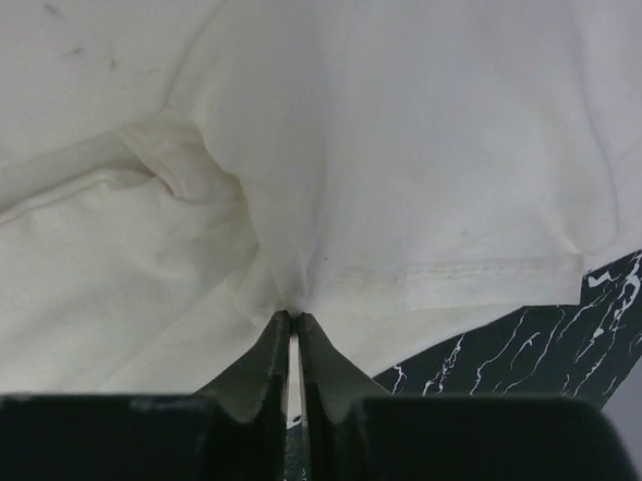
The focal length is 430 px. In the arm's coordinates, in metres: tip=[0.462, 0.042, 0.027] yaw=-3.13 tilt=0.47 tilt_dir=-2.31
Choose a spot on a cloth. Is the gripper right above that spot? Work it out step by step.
Cloth: pixel (400, 171)
Spot straight below the gripper: (281, 300)
Offset right in the picture ~ 0.047 m
Offset up in the picture ~ 0.042 m
Picture right, in the arm's axes = (cos(yaw), sin(yaw)) = (cos(-3.13), sin(-3.13)) = (-1.000, -0.012)
Picture up, in the arm's axes = (-sin(yaw), cos(yaw)) = (0.012, -1.000)
Move = offset right * picture right + offset up * picture up = 0.047 * (-1.000, -0.012) + 0.042 * (0.012, -1.000) = (-0.046, -0.043) m
Target = tip + move = (0.462, 0.042) + (-0.046, -0.043) = (0.416, -0.001) m
Distance to move = sqrt((-0.046)**2 + (-0.043)**2) = 0.063 m
Lined up (within 0.02 m)? 0.063 >= 0.02, so no
